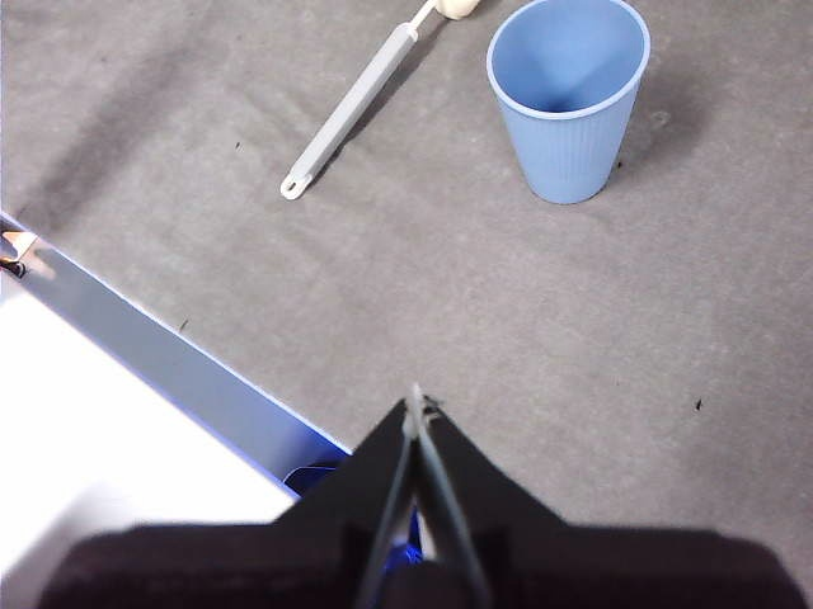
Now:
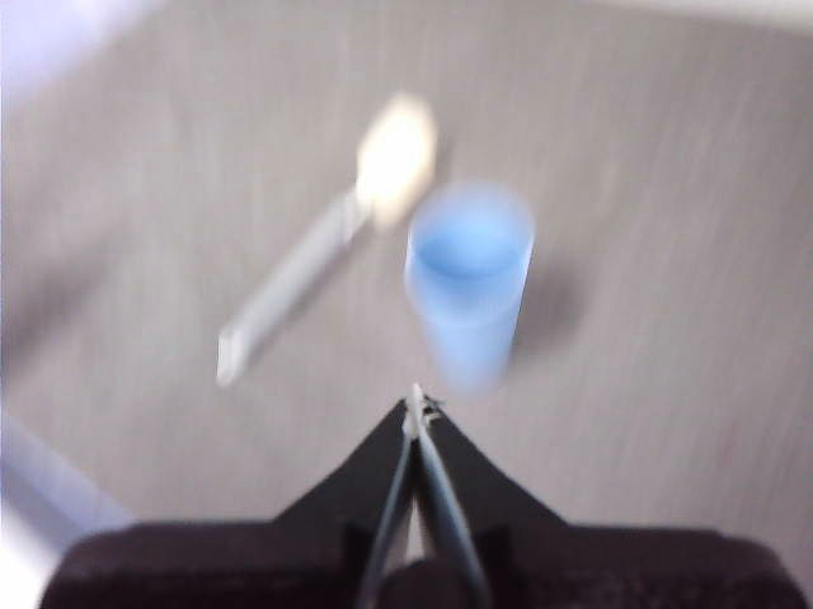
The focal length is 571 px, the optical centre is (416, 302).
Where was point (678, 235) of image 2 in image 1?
out of view
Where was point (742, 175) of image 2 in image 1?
out of view
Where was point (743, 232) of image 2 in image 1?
out of view
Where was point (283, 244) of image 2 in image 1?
[344, 36]
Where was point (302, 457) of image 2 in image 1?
[376, 281]
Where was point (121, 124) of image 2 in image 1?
out of view
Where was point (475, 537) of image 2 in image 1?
on the gripper
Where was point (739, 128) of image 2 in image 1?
out of view
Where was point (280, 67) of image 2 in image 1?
out of view
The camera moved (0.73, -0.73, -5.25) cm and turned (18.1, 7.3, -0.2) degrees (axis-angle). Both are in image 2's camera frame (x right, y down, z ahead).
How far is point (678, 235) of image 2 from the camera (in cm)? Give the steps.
Match in image 1: out of view, so can't triangulate
Depth ≈ 53.1 cm
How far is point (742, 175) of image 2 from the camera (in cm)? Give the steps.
Match in image 1: out of view, so can't triangulate
Depth ≈ 56.9 cm
